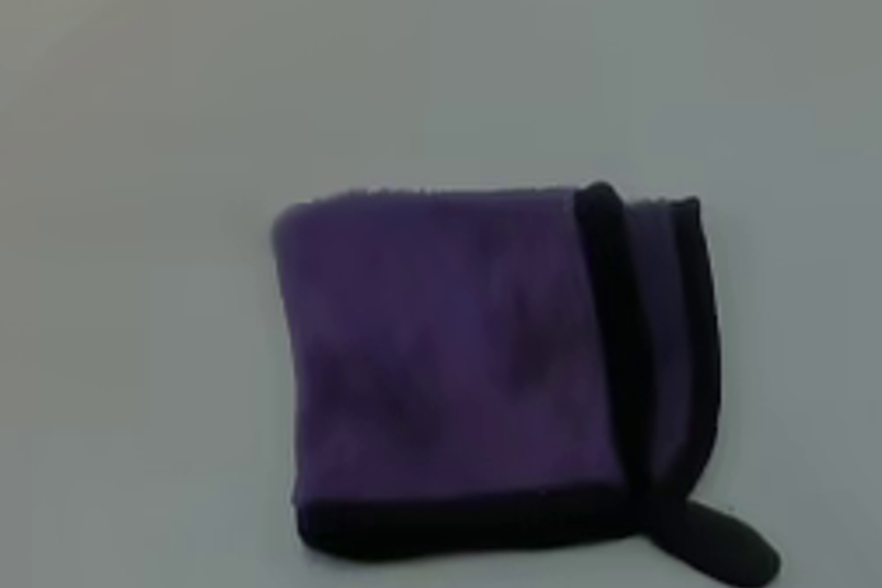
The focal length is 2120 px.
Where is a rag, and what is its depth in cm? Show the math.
Position in the image: (495, 376)
Edges: (294, 402), (717, 385)
Size in the image = √((717 - 294)² + (402 - 385)²) = 423 px
Physical size ≈ 11.6 cm
Depth = focal length · physical size / size in the image = 2120 · 11.6 / 423 = 58.1 cm
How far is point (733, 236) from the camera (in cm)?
61.8
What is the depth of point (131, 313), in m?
0.601
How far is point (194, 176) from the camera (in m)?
0.626
